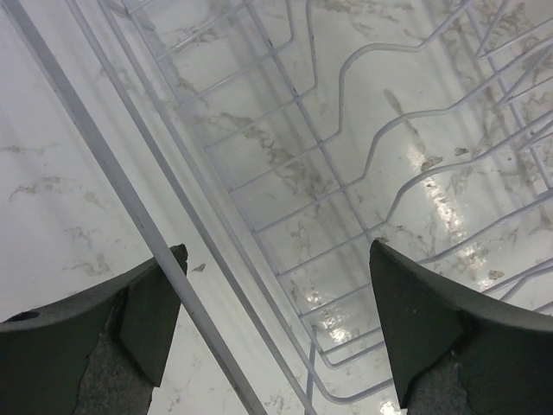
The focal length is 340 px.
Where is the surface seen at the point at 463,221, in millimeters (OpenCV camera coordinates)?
(124, 9, 230)

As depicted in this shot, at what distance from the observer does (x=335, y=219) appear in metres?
0.231

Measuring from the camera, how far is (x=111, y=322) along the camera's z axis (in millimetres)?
83

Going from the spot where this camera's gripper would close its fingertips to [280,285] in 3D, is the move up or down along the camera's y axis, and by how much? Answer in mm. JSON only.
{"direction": "down", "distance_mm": 35}

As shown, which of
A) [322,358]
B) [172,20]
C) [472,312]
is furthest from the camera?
[322,358]

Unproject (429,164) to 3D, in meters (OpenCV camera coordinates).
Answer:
(0.098, -0.029, 0.225)

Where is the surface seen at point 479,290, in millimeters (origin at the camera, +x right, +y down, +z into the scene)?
(139, 58, 236)

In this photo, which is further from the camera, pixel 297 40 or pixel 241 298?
pixel 241 298

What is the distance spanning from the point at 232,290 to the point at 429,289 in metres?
0.169

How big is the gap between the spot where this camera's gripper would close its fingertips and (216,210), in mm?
94

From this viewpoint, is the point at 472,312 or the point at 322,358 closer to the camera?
the point at 472,312

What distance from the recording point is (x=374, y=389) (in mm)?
248

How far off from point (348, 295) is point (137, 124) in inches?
7.27

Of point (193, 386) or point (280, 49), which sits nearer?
point (280, 49)

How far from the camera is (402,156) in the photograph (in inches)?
8.82

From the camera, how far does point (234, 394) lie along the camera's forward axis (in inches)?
9.85

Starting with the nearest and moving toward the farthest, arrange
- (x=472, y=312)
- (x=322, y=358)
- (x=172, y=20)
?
1. (x=472, y=312)
2. (x=172, y=20)
3. (x=322, y=358)

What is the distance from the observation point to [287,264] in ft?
0.774

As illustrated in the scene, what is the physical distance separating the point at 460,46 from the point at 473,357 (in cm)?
21.2

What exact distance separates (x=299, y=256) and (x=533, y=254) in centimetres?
16.2

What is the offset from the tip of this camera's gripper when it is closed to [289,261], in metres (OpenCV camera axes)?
(0.007, 0.018, 0.086)

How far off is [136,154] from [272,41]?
11.6 centimetres

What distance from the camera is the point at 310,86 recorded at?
0.718ft

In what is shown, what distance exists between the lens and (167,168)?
22.8cm

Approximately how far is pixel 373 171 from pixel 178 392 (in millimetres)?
215

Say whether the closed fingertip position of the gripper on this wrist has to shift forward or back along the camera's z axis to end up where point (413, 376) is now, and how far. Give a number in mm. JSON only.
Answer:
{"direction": "back", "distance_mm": 50}

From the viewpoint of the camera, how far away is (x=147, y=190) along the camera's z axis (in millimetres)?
230
